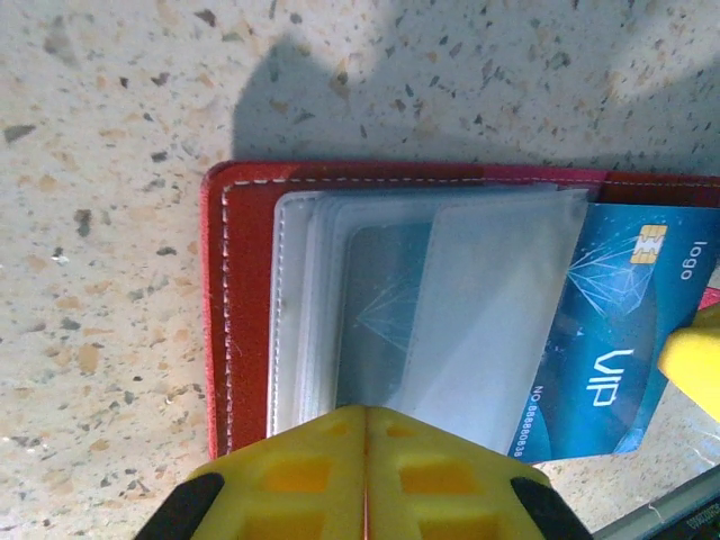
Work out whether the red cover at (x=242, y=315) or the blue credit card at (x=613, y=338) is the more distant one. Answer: The blue credit card
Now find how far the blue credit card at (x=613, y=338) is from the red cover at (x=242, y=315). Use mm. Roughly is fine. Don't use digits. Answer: One hundred seven millimetres
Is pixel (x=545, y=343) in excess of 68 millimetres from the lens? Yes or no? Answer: Yes
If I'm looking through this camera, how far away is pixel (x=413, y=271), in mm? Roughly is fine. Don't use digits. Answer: Ninety-two millimetres
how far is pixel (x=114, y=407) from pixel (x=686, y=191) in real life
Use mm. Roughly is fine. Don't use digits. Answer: One hundred fifty-six millimetres
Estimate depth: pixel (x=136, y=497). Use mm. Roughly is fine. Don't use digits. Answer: Ninety-two millimetres
